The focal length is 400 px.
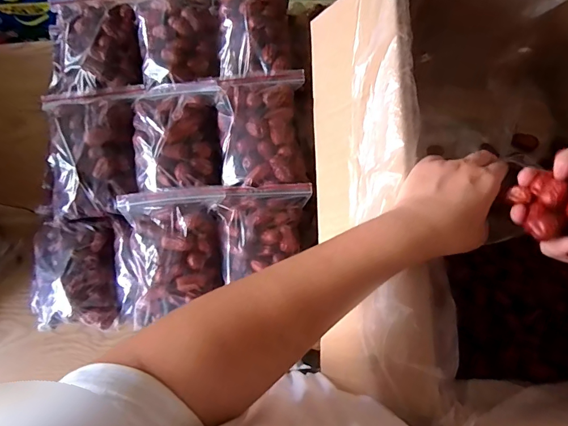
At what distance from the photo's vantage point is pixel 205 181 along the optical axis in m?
0.524

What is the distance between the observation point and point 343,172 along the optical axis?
42.4 centimetres

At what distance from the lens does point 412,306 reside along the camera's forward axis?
338mm

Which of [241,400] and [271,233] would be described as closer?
[241,400]

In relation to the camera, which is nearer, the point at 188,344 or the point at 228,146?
the point at 188,344

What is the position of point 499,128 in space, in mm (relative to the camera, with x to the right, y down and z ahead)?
(339, -133, 600)

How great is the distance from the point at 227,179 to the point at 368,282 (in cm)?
28.0

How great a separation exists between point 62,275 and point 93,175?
139 mm

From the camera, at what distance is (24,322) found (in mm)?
666

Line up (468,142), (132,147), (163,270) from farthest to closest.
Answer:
(468,142), (132,147), (163,270)

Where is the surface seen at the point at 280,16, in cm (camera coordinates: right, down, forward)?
(-0.2, -27.3, 55.7)

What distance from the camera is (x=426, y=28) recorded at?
1.852ft

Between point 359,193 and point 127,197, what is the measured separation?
0.996 ft

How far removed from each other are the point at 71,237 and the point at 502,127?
0.652m

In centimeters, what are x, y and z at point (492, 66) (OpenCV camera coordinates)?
(31.4, -22.0, 57.4)

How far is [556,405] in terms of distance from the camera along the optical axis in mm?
331

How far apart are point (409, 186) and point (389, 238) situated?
0.076 m

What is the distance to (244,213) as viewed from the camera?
1.613ft

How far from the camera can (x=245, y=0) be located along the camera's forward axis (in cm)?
54.5

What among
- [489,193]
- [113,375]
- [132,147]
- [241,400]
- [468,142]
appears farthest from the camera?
[468,142]

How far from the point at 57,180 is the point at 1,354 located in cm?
33.6

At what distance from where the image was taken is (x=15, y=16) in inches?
57.49

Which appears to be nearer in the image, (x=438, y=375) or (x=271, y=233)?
(x=438, y=375)
